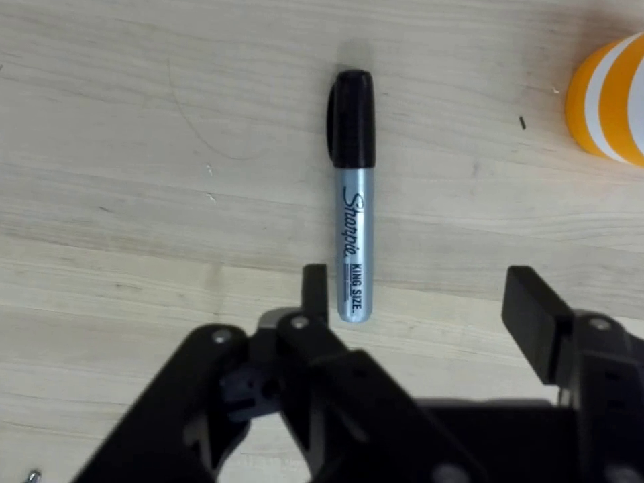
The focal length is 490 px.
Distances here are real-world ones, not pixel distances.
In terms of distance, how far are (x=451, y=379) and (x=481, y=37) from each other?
0.672 ft

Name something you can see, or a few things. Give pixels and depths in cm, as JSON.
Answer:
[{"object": "marker", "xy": [355, 195], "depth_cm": 26.9}]

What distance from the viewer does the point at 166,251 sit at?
0.953 ft

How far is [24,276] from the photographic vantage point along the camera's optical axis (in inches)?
11.51

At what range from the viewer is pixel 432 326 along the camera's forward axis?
305mm

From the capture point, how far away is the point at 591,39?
267 mm

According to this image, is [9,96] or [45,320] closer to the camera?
[9,96]

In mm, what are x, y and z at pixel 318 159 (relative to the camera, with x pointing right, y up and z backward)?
(-2, 46, -280)

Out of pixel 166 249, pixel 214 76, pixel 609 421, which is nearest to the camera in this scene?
pixel 609 421

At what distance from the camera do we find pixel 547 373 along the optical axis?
0.135 metres

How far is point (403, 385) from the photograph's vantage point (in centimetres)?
31.4

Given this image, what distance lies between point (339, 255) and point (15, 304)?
19.6 centimetres

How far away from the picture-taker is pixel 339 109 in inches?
10.26

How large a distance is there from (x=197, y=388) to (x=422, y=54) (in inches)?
9.03

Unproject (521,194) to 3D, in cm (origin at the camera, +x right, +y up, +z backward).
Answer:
(11.7, 2.8, -28.6)

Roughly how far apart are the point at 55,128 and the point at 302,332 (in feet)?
0.741

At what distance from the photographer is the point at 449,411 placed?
0.309 feet

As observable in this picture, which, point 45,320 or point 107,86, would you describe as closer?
point 107,86
